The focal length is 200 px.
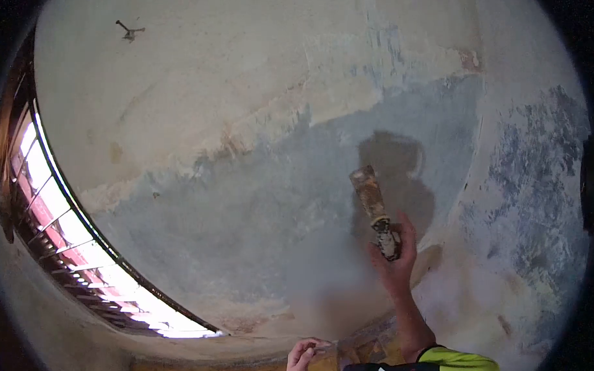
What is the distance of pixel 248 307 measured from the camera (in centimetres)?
53.0

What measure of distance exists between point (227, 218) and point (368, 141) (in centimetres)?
26.9

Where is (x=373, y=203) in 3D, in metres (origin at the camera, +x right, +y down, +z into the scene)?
(0.117, 0.028, 0.291)

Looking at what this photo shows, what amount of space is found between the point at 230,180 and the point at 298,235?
181 millimetres

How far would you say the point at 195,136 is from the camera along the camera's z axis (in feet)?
0.770

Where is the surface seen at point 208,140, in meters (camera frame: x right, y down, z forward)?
(-0.119, -0.061, 0.244)

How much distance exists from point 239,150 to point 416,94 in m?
0.314

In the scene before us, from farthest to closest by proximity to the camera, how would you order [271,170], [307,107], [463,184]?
[463,184], [271,170], [307,107]

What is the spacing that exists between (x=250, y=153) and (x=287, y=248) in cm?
22.7

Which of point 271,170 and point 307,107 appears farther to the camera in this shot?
point 271,170

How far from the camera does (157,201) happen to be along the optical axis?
0.266 meters

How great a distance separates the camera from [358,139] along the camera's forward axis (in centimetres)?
30.4

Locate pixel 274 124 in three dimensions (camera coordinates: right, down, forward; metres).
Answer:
(-0.029, -0.082, 0.258)

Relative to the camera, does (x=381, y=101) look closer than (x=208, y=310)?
Yes

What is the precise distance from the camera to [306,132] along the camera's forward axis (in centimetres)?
27.6

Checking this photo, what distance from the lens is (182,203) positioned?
279 mm

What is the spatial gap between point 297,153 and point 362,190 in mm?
112

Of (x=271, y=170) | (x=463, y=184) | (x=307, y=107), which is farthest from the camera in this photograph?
(x=463, y=184)

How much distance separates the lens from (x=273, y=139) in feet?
0.883

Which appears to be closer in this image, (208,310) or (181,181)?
(181,181)

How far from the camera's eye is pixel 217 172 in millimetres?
273

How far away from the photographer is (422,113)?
0.998ft

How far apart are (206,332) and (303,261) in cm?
71.9
